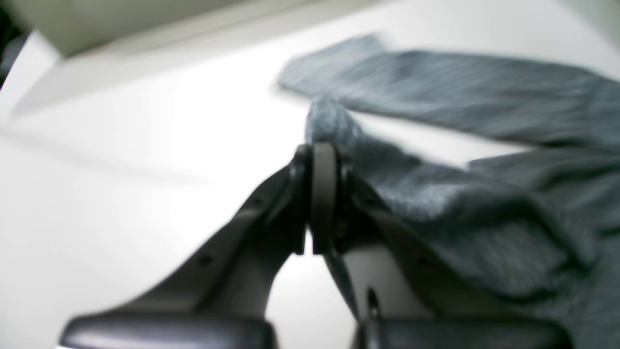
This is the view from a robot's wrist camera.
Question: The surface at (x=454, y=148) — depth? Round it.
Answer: around 24 cm

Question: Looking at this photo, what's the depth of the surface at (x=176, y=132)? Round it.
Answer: around 32 cm

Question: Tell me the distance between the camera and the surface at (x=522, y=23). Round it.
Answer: around 31 cm

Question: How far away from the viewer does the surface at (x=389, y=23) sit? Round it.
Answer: around 36 cm

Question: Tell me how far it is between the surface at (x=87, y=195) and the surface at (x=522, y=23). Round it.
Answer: around 55 cm

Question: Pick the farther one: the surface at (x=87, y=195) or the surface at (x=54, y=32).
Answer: the surface at (x=54, y=32)

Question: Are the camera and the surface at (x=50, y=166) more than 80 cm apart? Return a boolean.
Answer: false

